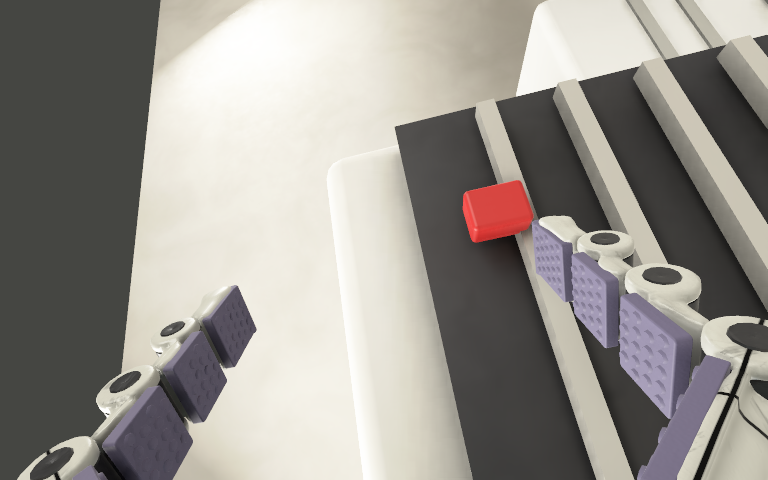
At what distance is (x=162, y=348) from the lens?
11.9 centimetres

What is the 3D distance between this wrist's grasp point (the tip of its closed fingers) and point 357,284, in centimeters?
13.2

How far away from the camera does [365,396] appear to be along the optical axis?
25.0cm

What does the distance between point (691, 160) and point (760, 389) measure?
211 millimetres

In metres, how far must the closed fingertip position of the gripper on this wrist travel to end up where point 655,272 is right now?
0.087

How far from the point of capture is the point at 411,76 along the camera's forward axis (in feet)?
6.674

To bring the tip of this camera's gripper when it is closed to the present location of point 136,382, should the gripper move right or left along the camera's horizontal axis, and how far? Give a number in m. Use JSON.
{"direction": "left", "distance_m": 0.068}

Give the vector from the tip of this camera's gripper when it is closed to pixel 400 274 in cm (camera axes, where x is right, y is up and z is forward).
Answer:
(1.1, -1.0, 12.6)

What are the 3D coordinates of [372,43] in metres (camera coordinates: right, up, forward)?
(-0.067, 1.140, 2.174)

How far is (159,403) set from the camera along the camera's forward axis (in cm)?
9.8

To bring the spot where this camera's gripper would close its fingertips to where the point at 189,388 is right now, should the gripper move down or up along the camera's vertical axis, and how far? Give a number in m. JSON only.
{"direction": "down", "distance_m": 0.029}

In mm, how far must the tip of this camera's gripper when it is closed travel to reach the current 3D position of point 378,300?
125

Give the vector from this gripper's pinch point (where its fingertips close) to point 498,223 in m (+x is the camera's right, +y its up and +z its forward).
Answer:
(0.062, 0.024, 0.057)

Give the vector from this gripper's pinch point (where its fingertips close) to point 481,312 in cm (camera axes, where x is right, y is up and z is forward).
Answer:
(5.8, -2.9, 7.7)

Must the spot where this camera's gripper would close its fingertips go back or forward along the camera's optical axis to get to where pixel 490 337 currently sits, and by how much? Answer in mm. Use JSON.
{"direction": "forward", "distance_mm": 71}

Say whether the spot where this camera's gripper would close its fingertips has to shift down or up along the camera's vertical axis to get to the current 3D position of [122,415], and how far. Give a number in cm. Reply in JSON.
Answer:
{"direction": "down", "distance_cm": 2.8}

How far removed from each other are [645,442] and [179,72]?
283.6 centimetres

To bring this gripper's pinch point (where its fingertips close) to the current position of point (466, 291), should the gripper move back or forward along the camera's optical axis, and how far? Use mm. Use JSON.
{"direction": "forward", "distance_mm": 83}

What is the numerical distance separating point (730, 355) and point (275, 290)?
173.9 centimetres

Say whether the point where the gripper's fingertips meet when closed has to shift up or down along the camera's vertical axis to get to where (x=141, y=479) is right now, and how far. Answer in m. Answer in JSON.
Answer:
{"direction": "down", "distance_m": 0.042}
